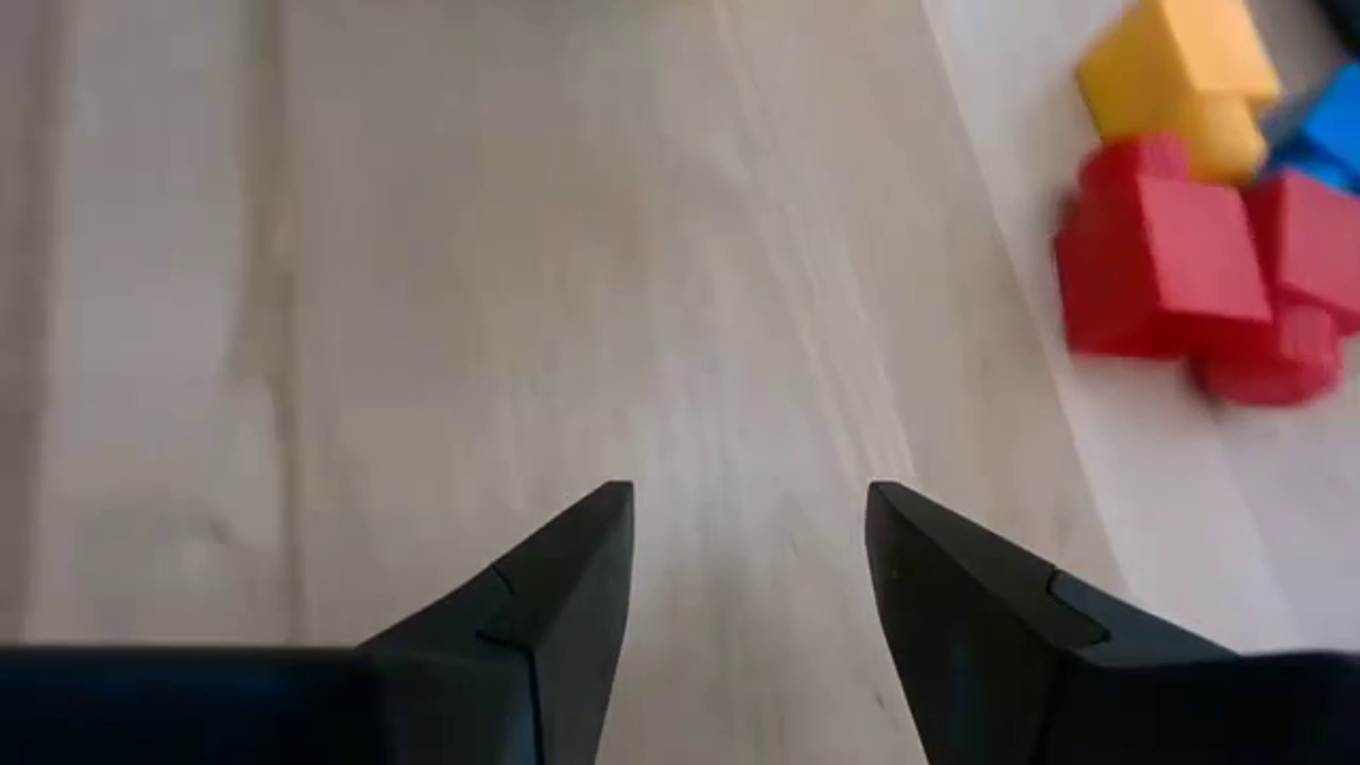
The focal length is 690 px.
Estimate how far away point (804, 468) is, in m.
0.165
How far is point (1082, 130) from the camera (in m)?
0.216
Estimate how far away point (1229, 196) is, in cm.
17.4
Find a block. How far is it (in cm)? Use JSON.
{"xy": [1154, 251], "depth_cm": 16.5}
